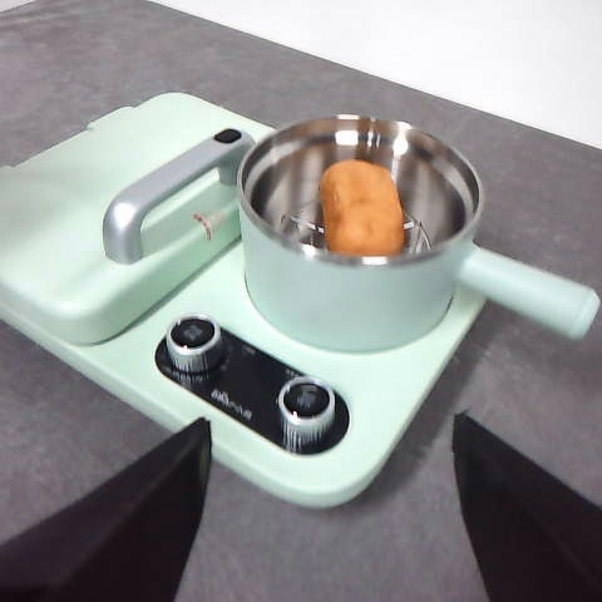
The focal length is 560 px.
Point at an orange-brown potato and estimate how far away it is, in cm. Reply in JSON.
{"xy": [364, 218], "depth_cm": 34.9}
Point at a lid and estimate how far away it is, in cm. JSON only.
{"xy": [18, 238], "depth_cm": 37.8}
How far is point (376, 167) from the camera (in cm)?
37.4
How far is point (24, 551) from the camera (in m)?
0.074
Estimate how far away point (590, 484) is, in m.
0.377
